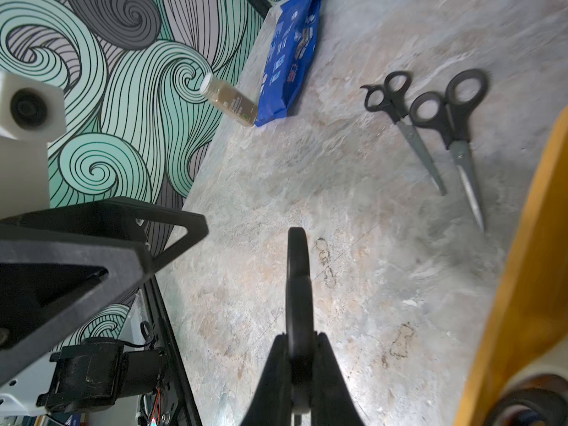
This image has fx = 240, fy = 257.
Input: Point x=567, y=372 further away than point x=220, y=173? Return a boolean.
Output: false
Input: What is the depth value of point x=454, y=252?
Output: Roughly 17.6 centimeters from the viewpoint.
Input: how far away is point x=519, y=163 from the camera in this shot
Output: About 16.0 centimeters.
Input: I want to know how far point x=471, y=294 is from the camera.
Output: Roughly 16.3 centimeters from the viewpoint.
